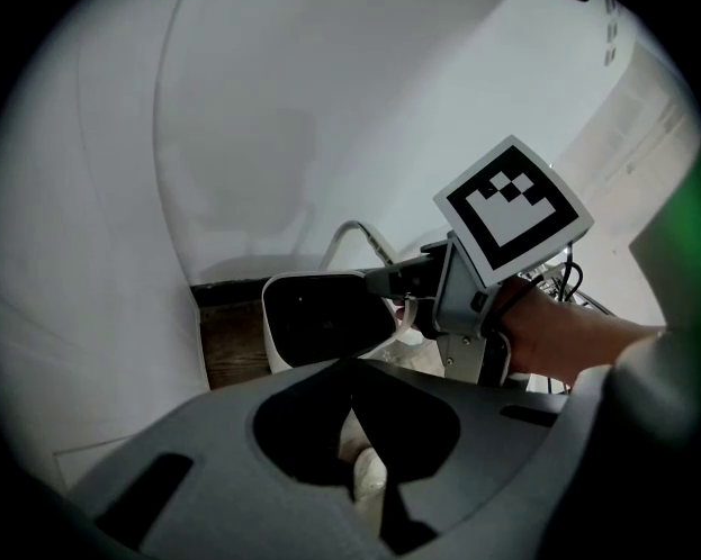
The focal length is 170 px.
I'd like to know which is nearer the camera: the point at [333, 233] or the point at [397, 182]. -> The point at [397, 182] is closer to the camera.
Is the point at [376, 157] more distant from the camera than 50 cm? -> No.
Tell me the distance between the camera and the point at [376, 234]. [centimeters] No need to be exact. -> Approximately 20 cm.
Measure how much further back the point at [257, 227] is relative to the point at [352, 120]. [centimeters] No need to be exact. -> 9 cm, approximately.
